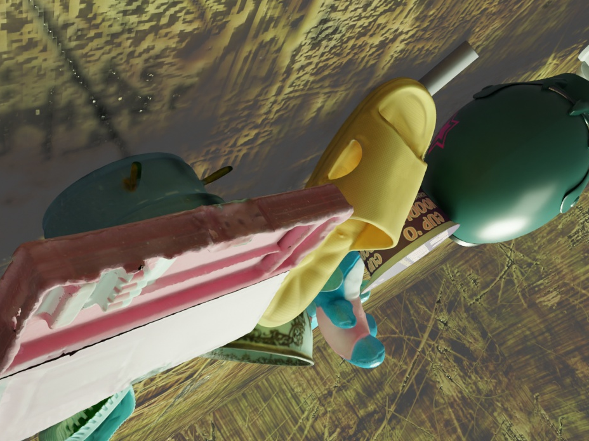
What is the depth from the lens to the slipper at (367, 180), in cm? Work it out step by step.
Edges: (387, 82), (291, 320)
Physical size across the line of sight ≈ 23.2 cm
Apparent size = √((387 - 291)² + (320 - 82)²) = 257 px
Focal length ≈ 580 px
Depth = focal length · physical size / apparent size = 580 · 23.2 / 257 = 52.4 cm
